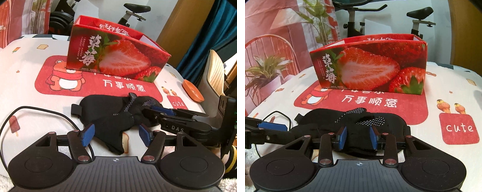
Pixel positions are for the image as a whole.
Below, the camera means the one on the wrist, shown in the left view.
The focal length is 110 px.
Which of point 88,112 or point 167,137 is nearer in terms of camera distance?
point 167,137

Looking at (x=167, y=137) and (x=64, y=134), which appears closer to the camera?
(x=167, y=137)

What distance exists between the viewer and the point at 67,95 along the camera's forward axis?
8.71 inches

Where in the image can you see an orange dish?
(192, 91)

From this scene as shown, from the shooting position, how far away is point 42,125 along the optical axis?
0.158 meters

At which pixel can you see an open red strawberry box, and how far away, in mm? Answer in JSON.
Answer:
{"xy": [118, 59], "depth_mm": 288}

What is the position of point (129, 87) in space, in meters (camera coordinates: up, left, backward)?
(0.035, -0.039, -0.322)

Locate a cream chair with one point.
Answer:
[214,70]

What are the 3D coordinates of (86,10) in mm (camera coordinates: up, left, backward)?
(796, 270, -724)

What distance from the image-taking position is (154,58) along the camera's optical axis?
30.6 cm

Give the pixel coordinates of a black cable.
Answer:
[36,109]

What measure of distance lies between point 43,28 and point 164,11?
96.0 centimetres

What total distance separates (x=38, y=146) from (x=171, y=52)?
99.5 cm

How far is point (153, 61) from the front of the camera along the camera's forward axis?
1.032 ft

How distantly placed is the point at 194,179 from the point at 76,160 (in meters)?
0.065

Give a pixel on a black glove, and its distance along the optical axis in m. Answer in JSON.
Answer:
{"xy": [114, 124], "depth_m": 0.186}

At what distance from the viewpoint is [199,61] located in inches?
26.91

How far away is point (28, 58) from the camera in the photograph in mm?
246

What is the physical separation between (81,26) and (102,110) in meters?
0.192

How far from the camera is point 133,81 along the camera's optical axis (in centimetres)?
35.2

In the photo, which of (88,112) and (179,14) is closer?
(88,112)

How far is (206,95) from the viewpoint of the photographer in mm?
486

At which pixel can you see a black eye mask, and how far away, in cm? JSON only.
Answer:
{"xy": [94, 103], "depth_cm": 22.2}
